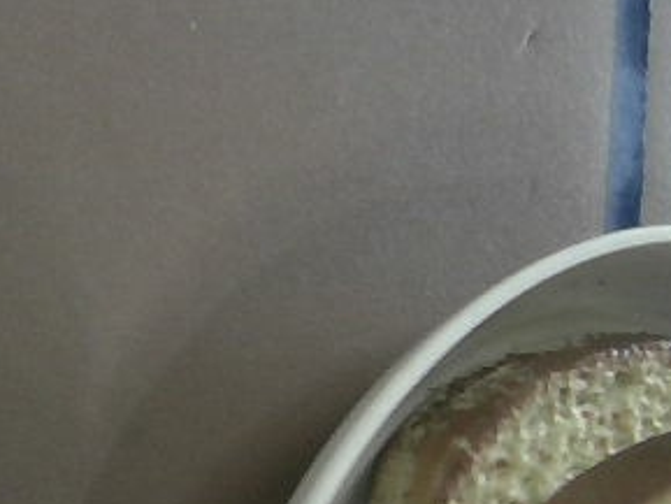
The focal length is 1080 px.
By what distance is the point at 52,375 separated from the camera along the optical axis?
0.517ft

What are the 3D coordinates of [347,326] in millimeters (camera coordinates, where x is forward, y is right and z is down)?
(190, 2, 13)

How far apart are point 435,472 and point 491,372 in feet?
0.078

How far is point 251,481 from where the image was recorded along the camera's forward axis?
0.177 meters

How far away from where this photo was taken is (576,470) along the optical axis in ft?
0.581

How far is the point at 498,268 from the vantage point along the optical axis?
0.689ft

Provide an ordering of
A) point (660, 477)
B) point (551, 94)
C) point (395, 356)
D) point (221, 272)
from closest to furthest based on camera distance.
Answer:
point (660, 477), point (221, 272), point (395, 356), point (551, 94)

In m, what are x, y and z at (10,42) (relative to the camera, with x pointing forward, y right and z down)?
(0.156, -0.048, -0.031)

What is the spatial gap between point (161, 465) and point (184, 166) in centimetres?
4.8

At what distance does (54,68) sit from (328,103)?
5.0 cm

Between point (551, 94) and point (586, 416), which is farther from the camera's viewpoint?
point (551, 94)

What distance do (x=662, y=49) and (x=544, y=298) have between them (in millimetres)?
77

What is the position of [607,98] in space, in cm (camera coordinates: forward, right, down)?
(22.9, 5.4, -3.1)

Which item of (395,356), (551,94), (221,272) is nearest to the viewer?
(221,272)

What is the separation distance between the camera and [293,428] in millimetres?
182

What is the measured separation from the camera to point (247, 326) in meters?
0.178

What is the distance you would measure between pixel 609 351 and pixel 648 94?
7.3 centimetres

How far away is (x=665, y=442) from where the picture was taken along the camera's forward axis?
0.165 metres

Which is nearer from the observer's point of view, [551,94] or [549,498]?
[549,498]

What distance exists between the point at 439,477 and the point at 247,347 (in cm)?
3.7

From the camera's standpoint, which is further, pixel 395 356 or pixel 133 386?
pixel 395 356

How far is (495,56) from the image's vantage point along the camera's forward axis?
0.694 feet

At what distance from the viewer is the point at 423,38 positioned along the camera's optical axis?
201 mm
